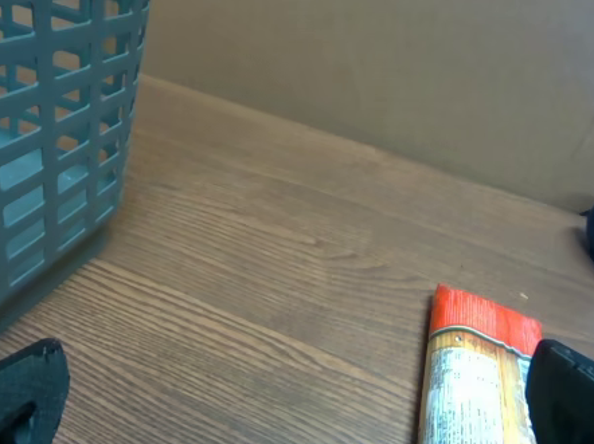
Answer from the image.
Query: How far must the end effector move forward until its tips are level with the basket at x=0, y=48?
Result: approximately 4.4 inches
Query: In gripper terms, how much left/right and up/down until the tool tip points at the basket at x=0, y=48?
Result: left: 4.5 inches; up: 2.1 inches
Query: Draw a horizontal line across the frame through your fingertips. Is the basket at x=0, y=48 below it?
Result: no
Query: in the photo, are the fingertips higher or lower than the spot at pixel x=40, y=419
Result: higher
